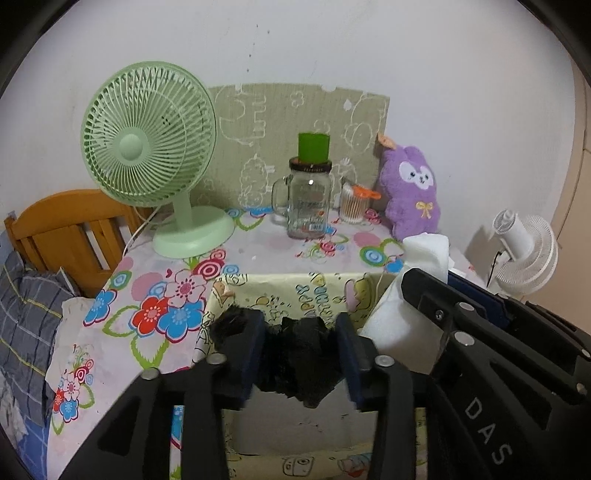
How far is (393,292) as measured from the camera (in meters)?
0.128

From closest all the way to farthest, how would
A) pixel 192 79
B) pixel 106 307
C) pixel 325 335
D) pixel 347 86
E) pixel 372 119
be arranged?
1. pixel 325 335
2. pixel 192 79
3. pixel 106 307
4. pixel 347 86
5. pixel 372 119

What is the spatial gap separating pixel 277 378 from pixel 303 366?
0.053ft

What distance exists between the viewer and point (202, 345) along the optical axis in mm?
136

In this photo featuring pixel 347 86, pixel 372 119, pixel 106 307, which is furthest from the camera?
pixel 372 119

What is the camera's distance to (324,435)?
16.1 centimetres

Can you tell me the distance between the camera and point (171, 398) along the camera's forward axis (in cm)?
6.2

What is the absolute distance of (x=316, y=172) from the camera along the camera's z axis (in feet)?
1.114

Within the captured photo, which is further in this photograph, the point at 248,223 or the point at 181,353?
the point at 248,223

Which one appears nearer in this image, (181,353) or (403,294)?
(403,294)

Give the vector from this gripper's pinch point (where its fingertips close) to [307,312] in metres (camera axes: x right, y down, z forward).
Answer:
(0.010, 0.017, 0.081)

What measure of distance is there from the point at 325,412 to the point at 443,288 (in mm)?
167

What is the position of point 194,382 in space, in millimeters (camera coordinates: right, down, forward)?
(-33, 40, 61)

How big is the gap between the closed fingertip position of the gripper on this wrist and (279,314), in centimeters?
8.6

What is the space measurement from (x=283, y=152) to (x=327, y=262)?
256 millimetres

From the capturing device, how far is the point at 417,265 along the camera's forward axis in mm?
116

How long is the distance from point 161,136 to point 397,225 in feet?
1.393

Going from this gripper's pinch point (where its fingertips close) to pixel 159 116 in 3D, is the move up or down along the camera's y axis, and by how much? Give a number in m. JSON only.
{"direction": "up", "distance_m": 0.198}

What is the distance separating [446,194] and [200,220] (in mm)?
630

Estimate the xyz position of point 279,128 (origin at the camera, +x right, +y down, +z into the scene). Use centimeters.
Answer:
(-3.8, -26.6, 41.3)

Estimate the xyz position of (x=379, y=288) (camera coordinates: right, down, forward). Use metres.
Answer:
(0.076, 0.029, 0.203)

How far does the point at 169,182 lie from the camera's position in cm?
25.6

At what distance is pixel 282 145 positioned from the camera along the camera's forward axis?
436mm

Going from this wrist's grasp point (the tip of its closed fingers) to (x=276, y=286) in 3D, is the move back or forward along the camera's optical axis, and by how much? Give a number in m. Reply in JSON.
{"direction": "forward", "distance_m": 0.062}

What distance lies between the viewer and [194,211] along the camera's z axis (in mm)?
437

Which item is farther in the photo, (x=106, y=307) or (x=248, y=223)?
(x=248, y=223)

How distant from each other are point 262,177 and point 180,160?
0.254m
